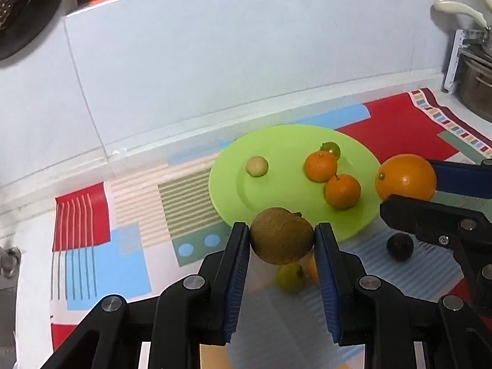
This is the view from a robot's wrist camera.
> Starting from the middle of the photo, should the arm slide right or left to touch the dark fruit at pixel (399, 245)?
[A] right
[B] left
A
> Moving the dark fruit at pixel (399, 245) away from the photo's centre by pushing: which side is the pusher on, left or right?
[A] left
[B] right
A
